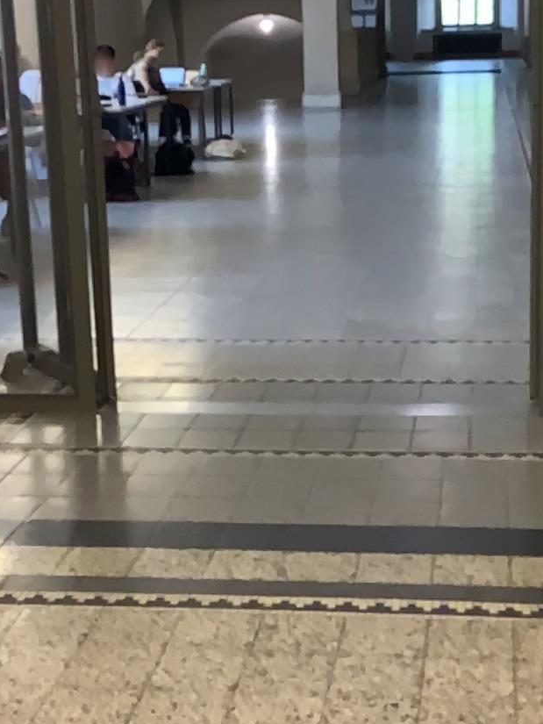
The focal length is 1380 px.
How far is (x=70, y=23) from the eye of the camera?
4948mm

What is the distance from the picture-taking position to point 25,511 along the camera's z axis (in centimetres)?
415

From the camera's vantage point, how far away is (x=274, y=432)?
476 cm

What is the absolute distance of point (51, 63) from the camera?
499cm

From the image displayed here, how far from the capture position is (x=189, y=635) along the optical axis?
130 inches

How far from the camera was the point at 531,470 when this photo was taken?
14.2 feet

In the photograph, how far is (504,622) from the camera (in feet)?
10.9
